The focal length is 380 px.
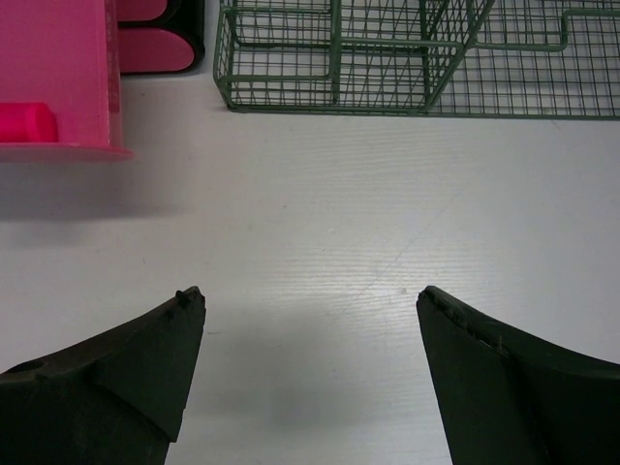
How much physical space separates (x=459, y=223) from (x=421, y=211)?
0.032 m

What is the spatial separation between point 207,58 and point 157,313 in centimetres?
29.3

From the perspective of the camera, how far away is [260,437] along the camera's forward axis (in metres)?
0.280

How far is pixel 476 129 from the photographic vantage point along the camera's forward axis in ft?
1.075

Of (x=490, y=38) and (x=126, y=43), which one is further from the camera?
(x=490, y=38)

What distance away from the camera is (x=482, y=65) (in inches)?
13.29

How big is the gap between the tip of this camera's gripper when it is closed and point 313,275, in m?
0.155

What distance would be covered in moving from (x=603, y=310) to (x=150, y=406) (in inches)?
13.33

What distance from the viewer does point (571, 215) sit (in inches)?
12.36

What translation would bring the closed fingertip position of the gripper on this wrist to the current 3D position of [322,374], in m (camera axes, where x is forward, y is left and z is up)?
(0.140, -0.008, -0.082)

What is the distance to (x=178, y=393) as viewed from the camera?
118 millimetres

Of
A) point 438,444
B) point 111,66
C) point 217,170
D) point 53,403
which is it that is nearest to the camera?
point 53,403

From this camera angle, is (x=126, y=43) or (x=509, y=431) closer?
(x=509, y=431)

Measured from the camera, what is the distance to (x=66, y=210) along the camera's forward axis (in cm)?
31.1

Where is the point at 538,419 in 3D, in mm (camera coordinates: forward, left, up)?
(69, -41, -34)

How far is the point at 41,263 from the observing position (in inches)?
11.92

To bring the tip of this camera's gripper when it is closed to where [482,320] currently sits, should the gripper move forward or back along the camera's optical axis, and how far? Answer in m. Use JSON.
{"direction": "back", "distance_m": 0.045}

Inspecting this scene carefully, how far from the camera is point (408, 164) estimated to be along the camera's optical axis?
0.321 meters

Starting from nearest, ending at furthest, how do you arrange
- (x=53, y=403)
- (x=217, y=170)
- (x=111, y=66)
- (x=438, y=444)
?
(x=53, y=403), (x=111, y=66), (x=438, y=444), (x=217, y=170)

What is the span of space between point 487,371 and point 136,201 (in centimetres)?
29.9

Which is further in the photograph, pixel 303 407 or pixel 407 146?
pixel 407 146

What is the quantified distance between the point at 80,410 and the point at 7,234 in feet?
1.041

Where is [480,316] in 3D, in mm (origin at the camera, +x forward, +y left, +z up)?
(108, -47, -23)

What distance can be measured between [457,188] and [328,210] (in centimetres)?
11.0

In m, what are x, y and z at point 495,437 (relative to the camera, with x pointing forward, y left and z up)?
(0.085, -0.041, -0.046)

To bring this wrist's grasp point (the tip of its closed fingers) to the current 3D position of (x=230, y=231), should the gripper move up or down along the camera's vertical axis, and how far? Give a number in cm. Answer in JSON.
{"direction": "up", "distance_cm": 2.7}

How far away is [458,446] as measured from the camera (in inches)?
4.22
